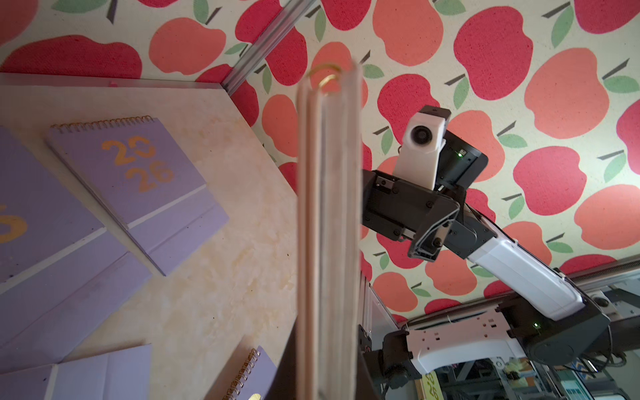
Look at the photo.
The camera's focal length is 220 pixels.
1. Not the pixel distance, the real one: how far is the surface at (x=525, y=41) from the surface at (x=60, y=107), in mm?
856
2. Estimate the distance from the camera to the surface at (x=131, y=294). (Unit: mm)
264
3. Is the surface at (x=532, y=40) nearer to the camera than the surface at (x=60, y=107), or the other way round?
surface at (x=60, y=107)
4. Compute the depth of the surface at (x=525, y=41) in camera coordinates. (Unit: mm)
496
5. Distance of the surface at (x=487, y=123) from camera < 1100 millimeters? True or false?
True.
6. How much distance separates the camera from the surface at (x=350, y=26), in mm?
570
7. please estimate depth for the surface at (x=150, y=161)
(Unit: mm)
351
